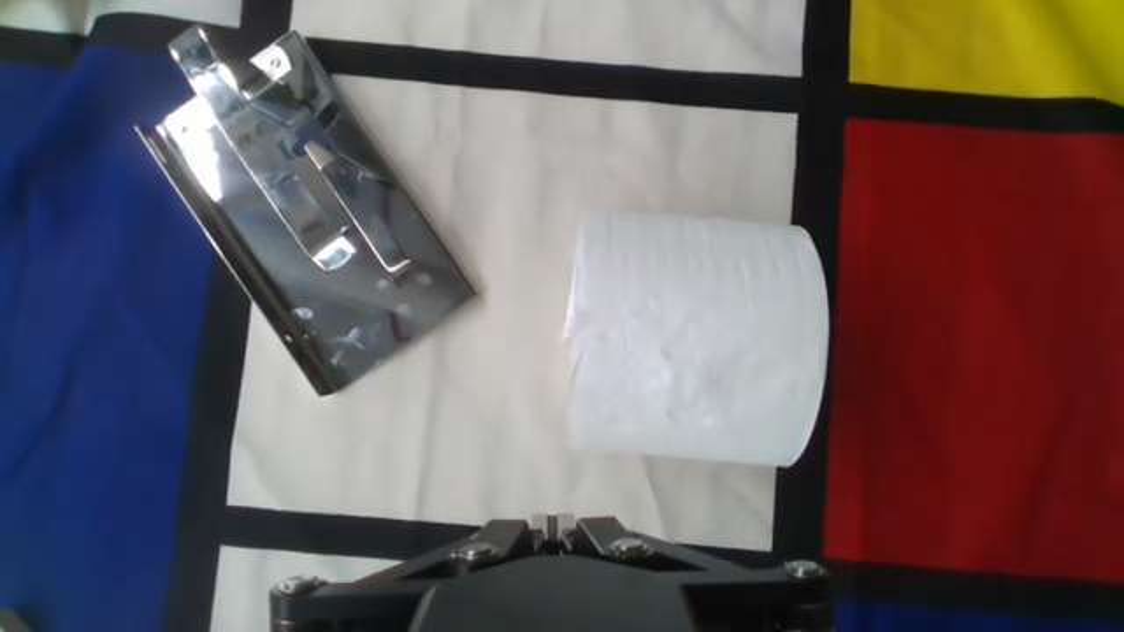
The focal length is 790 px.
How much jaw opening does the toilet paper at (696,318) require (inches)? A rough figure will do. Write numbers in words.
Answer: Four inches.
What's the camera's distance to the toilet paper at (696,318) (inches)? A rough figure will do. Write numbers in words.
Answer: Thirteen inches.
